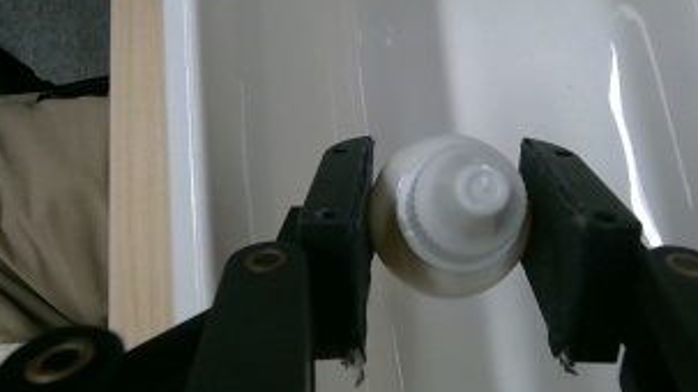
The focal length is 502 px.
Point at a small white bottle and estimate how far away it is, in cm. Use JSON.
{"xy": [450, 227], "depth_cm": 8.2}
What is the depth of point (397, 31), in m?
0.224
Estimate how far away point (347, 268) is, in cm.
7.4
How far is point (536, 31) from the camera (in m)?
0.217
